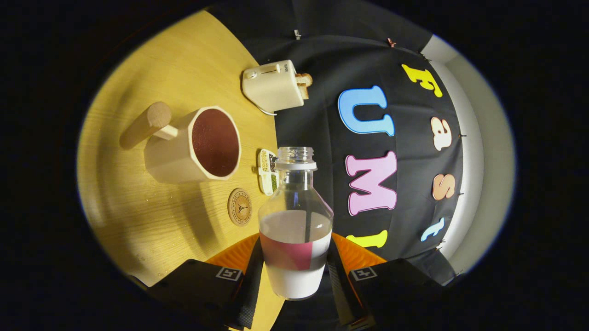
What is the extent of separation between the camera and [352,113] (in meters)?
0.688

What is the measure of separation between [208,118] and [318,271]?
0.652ft

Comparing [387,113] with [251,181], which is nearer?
[251,181]

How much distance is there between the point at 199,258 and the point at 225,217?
106 millimetres

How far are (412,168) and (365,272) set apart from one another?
86.8cm

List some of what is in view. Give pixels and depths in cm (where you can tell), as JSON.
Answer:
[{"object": "table", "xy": [152, 220]}, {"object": "uncapped bottle", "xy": [295, 220], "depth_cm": 9.5}, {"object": "cup", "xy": [195, 144]}, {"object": "coaster", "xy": [239, 206], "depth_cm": 27.9}]

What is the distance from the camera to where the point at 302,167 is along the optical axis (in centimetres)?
10.1

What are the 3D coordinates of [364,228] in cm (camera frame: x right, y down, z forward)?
(37.3, 37.6, 75.0)

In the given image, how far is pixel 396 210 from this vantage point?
2.352 ft

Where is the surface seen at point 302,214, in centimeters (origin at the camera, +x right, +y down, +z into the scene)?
(0.2, 3.3, 9.7)

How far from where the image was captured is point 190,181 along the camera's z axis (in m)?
0.119

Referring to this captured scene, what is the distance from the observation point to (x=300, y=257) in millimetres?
93

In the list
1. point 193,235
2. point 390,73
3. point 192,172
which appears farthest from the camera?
point 390,73

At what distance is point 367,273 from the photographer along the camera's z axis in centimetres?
6.1

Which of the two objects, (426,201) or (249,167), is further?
(426,201)

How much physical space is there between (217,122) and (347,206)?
2.446ft

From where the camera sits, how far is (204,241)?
0.170 metres

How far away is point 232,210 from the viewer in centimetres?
25.5
